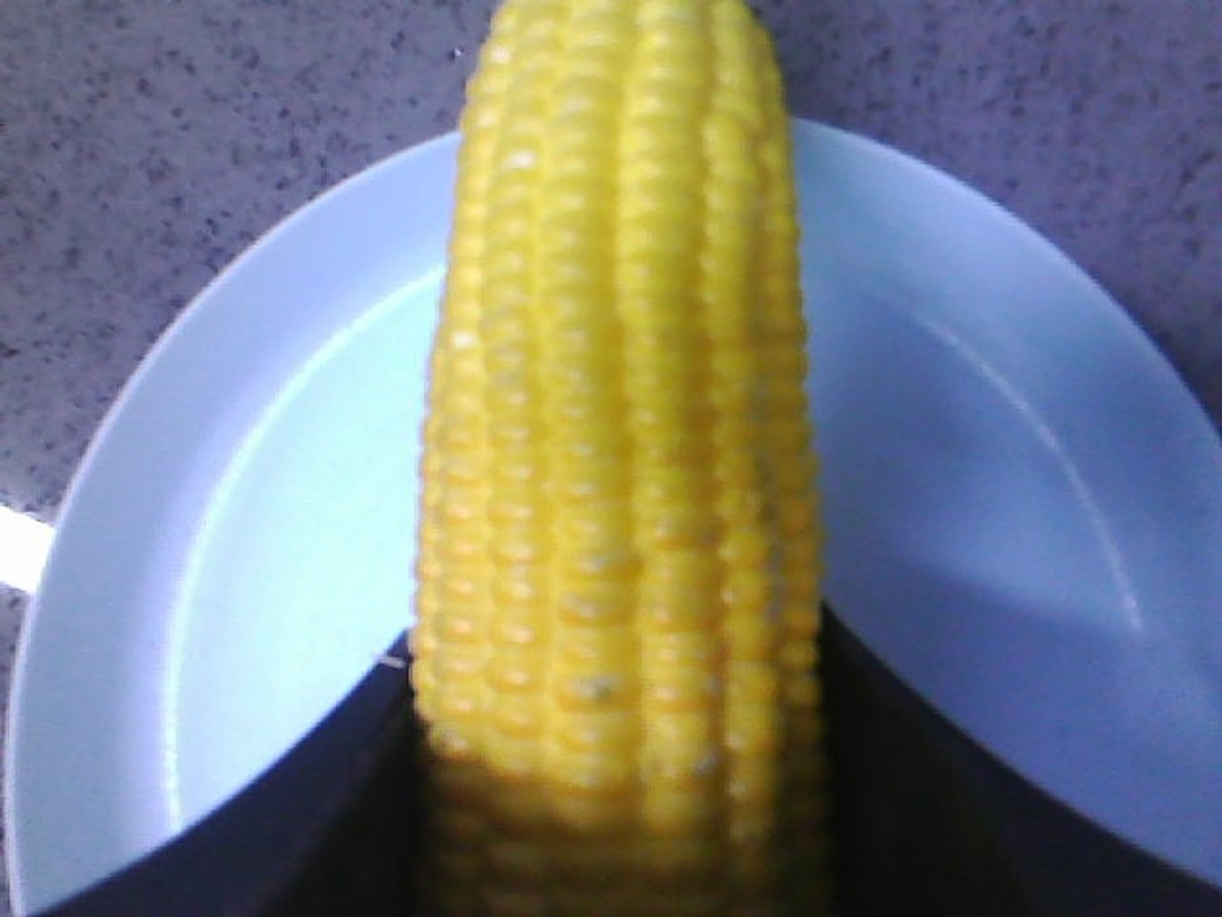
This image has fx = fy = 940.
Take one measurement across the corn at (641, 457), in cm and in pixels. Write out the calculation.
True size: about 4.2 cm
Endpoints: (423, 461), (812, 455)
Apparent size = sqrt((812 - 423)^2 + (461 - 455)^2) = 389 px
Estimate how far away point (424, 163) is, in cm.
15.9
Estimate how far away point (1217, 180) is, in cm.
14.5
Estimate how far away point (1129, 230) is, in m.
0.147
